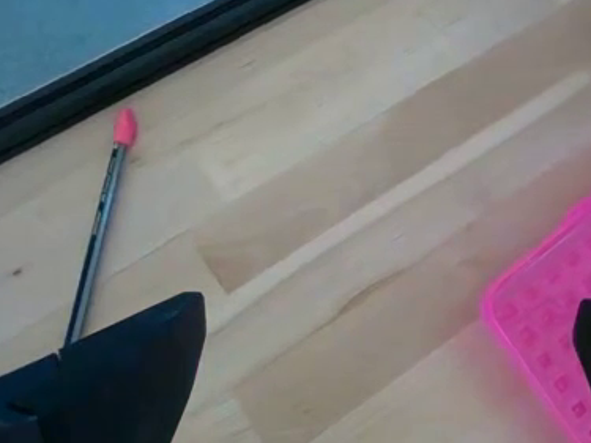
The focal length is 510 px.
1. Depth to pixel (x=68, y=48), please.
About 38.2 cm
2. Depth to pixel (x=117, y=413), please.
About 7.7 cm
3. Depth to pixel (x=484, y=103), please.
About 33.5 cm
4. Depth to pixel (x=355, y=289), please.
About 30.1 cm
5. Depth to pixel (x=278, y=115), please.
About 33.5 cm
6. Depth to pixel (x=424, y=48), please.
About 34.9 cm
